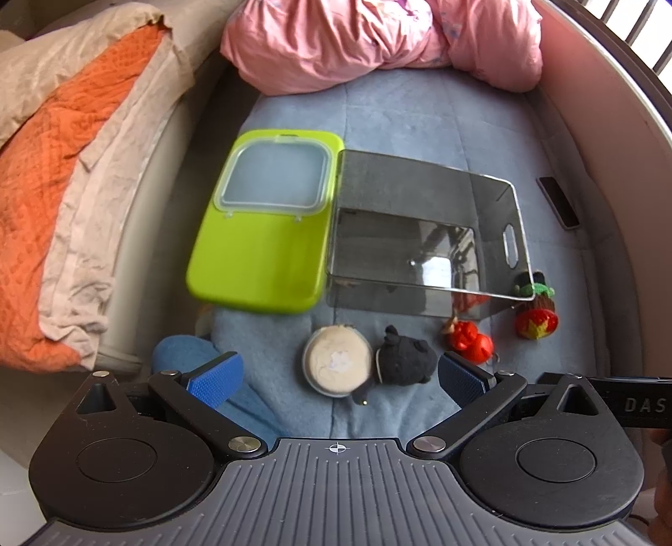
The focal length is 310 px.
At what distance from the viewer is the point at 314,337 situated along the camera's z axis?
44.2cm

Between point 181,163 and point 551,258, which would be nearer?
point 551,258

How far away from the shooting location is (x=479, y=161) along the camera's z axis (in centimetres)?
62.2

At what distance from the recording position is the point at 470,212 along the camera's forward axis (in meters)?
0.542

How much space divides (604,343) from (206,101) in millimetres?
1423

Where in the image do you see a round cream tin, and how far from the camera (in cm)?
(337, 360), 42.7 cm

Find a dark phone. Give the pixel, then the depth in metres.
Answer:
[557,202], 0.598 metres

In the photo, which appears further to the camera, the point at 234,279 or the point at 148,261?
the point at 148,261

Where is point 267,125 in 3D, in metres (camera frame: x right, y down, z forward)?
(-0.155, -0.338, 0.620)

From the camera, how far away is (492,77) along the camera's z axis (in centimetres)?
69.0

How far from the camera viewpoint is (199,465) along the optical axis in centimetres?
5.2

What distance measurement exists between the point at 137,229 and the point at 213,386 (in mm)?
755

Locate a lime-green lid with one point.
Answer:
(261, 234)

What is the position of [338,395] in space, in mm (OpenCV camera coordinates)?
(0, 161, 423)

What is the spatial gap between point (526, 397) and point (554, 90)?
0.992 m

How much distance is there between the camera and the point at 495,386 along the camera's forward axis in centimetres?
8.8

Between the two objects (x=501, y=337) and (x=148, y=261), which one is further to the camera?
(x=148, y=261)

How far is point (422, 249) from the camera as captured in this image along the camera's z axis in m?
0.538

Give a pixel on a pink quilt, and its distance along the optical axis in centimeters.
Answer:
(378, 37), 51.4 centimeters

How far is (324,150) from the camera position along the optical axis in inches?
22.54

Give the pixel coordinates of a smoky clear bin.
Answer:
[423, 294]

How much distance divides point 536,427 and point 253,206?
0.527 m

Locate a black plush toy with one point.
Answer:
(405, 359)
